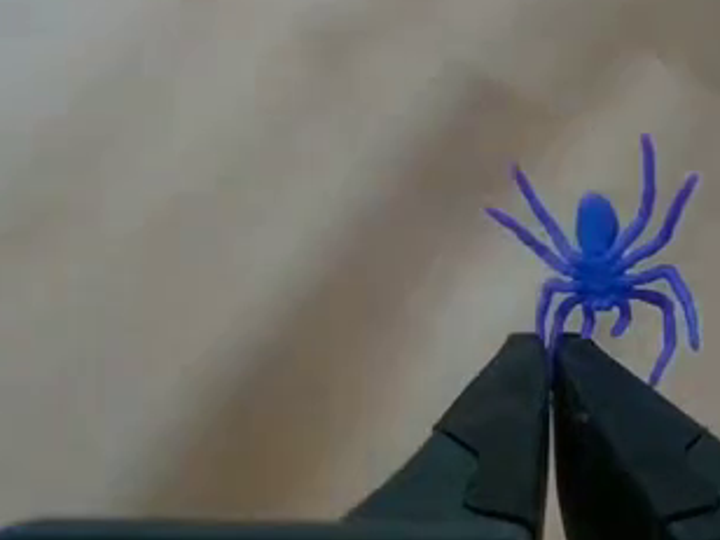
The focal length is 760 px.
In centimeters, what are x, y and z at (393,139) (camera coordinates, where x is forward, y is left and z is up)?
(23.0, -1.1, 4.0)

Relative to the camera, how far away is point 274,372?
211 mm

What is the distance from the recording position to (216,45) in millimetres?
232

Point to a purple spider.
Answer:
(601, 272)

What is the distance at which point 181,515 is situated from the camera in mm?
200

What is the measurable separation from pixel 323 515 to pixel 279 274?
65mm

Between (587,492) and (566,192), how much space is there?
167 mm

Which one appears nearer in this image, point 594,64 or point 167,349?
point 167,349

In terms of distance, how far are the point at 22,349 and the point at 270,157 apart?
0.264ft

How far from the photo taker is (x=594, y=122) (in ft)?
0.783

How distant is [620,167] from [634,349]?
60 mm

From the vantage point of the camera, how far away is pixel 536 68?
0.792ft

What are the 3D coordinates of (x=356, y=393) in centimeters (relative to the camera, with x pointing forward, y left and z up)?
(21.1, 0.0, -3.4)

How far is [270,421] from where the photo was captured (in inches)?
8.17

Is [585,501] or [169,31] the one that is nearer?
[585,501]

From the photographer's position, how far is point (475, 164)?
23.1cm

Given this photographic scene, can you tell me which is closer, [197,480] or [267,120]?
[197,480]

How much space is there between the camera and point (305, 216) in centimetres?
22.2
